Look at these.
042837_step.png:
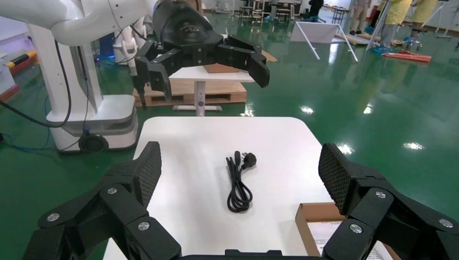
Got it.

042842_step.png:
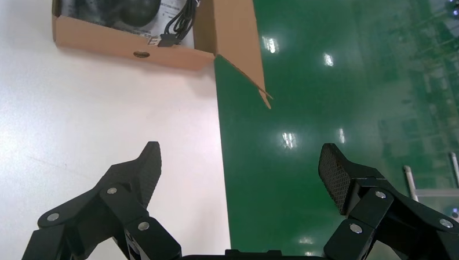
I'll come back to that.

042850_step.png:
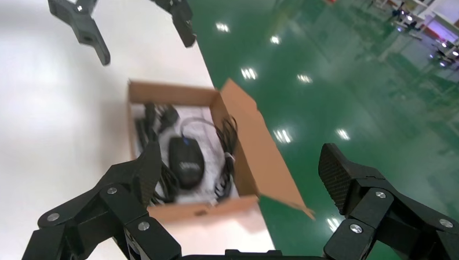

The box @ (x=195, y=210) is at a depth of 33.8 cm.
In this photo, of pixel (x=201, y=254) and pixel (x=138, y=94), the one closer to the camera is pixel (x=201, y=254).
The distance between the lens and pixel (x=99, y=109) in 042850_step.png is 42.8 cm.
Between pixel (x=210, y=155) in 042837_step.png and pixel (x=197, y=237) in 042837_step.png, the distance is 26.0 cm.
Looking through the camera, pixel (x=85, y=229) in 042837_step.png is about 9.1 cm away.
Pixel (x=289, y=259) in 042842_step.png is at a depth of 6.9 cm.
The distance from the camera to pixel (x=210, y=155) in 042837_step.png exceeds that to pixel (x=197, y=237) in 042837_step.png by 21.6 cm.
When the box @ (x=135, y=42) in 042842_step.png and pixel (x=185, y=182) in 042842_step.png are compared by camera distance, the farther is pixel (x=185, y=182) in 042842_step.png.
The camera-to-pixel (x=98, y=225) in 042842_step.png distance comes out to 9.7 cm.
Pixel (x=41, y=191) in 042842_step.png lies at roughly 24.0 cm from the camera.
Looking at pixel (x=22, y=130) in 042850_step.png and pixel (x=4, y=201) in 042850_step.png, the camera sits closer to pixel (x=4, y=201) in 042850_step.png.
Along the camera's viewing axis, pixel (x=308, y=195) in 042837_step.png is 60.2 cm out.
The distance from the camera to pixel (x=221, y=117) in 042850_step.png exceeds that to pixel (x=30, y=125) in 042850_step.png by 10.4 cm.
